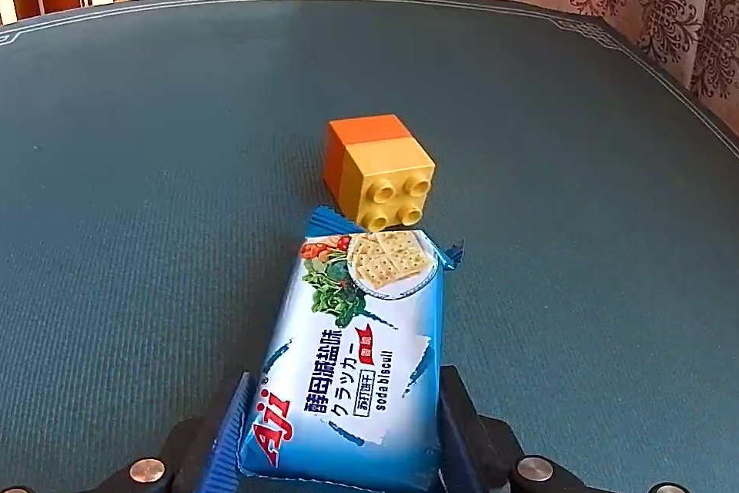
Prompt: Grasp planning: width of the blue snack pack, in inches?
Response: about 1.7 inches

Prompt: which is nearer, the teal cloth @ (61, 237) or the blue snack pack
Response: the blue snack pack

Prompt: how far away is the blue snack pack @ (348, 387) from the teal cloth @ (61, 237)
In inches, please.
Response: about 5.9 inches

